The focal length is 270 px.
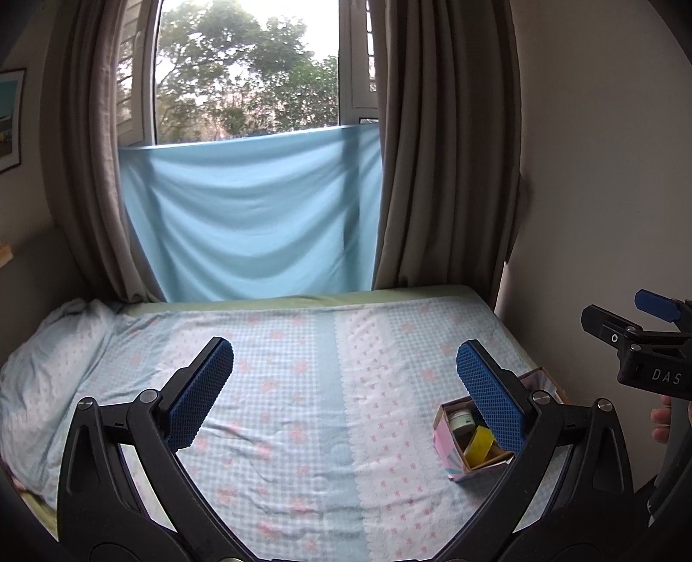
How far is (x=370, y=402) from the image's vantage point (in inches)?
24.06

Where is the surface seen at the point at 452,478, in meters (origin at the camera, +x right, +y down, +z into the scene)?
(0.228, 0.459, 0.400)

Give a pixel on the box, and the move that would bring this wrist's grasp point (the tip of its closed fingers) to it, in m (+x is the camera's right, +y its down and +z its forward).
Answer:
[445,445], offset (0.210, 0.348, 0.310)

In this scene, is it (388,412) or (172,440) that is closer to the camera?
(172,440)

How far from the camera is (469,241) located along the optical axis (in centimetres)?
104.2

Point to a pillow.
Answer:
(47, 359)

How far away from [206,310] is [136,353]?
340 mm

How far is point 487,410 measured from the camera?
78 millimetres

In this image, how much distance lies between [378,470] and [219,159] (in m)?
1.177

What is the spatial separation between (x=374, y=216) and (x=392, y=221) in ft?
0.640

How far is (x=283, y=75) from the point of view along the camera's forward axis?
2.848 feet

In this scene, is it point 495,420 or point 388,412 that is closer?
point 495,420

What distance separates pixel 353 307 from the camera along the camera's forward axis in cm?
94.2

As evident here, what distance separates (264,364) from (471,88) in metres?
1.161

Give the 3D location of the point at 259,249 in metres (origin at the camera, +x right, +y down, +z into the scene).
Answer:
(-0.387, -0.070, 1.146)

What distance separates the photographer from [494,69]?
0.667 meters

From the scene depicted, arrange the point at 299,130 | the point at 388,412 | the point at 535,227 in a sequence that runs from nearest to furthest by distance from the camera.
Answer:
the point at 388,412 → the point at 535,227 → the point at 299,130

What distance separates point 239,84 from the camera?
0.857m

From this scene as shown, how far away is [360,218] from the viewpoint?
3.763 ft
